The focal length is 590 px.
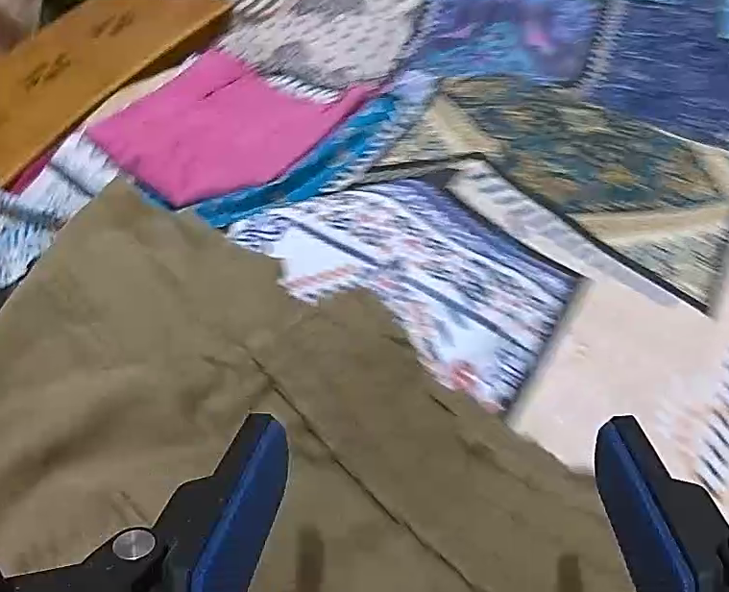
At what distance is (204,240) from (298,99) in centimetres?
31.0

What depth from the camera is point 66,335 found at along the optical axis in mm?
235

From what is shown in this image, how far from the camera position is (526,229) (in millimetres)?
303

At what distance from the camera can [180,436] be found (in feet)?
0.643

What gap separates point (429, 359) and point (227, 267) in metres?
0.099

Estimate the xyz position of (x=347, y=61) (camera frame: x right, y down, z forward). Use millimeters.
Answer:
(-22, -237, 574)

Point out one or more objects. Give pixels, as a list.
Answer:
- pants (283, 415)

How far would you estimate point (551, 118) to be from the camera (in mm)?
352

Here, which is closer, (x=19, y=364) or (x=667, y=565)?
(x=667, y=565)

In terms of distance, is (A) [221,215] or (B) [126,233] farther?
(A) [221,215]

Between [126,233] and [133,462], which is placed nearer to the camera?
[133,462]

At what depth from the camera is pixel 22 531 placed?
170mm

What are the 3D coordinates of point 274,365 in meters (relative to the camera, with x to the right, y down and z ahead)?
(-0.033, 0.025, 0.214)

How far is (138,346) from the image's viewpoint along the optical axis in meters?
0.228

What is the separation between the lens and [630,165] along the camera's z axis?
0.335m

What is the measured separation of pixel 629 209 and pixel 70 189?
1.411 feet

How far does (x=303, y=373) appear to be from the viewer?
21.2 centimetres

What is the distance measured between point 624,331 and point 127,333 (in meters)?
0.232
